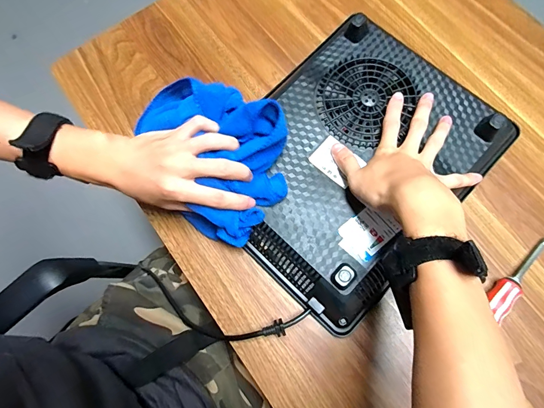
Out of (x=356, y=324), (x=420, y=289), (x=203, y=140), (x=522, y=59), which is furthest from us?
(x=522, y=59)

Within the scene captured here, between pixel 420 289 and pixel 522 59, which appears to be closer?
pixel 420 289

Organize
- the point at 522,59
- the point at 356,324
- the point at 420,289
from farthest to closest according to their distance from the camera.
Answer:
the point at 522,59
the point at 356,324
the point at 420,289

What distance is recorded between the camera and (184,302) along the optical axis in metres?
0.587

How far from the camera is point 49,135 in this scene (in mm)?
335

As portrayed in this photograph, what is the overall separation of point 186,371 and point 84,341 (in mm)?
155

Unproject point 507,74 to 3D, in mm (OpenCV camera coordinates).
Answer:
(323, -178, 453)

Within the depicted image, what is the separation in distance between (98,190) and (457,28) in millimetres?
651

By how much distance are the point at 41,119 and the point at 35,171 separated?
2.03 inches

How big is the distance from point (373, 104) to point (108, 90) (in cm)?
36.8

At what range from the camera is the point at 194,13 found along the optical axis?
51.3 centimetres

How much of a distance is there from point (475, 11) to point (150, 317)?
0.667 meters

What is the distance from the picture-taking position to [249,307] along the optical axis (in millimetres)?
401

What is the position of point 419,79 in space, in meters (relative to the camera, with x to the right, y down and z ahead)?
(0.184, -0.155, 0.416)

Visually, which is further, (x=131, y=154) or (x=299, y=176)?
(x=299, y=176)

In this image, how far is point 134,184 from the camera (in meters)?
0.354

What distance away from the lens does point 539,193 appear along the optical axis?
1.347ft

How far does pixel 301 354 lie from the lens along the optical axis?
381 mm

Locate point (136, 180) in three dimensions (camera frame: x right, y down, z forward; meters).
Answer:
(-0.136, -0.024, 0.350)

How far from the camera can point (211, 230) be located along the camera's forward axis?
41.8 cm

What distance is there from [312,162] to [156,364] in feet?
1.181

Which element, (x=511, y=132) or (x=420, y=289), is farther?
(x=511, y=132)

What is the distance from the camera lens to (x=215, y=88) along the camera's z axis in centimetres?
38.6
